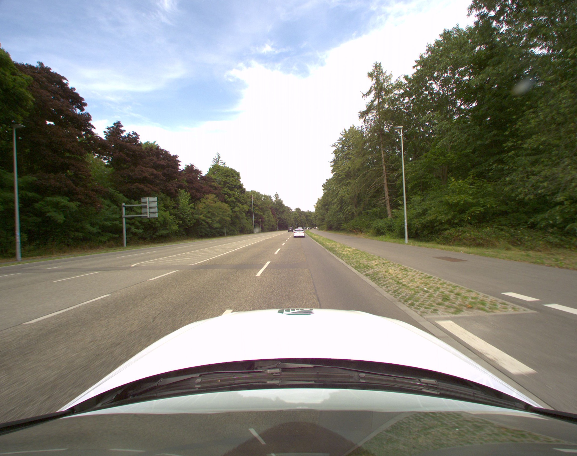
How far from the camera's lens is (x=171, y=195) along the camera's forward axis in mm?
34062

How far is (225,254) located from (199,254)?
6.32 ft

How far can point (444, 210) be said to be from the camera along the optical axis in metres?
13.5

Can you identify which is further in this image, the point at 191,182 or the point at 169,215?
the point at 191,182

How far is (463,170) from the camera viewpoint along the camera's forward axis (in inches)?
616

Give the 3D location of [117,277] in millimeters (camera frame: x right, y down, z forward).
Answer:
(-5754, 1665, 7114)

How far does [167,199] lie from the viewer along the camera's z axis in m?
32.2

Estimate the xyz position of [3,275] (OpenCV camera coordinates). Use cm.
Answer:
(-1105, 182, 825)

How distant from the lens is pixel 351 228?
36.5 meters

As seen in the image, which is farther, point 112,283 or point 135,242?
point 135,242

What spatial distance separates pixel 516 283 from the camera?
5147mm

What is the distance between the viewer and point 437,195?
51.9 feet

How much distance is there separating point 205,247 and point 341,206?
94.1ft

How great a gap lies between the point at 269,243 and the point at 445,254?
15.1 metres

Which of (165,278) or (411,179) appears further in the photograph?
(411,179)

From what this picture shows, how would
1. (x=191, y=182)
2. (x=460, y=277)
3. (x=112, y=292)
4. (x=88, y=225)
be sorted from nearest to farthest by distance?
(x=112, y=292) → (x=460, y=277) → (x=88, y=225) → (x=191, y=182)

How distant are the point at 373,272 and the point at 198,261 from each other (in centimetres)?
789

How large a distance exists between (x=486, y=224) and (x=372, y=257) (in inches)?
304

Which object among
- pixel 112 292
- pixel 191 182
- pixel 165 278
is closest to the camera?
pixel 112 292

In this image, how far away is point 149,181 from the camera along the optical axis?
28.8 meters

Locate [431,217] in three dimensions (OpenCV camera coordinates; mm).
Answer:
(8658, -567, 13481)

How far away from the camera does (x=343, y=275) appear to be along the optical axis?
7031mm

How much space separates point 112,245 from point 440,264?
28.6m
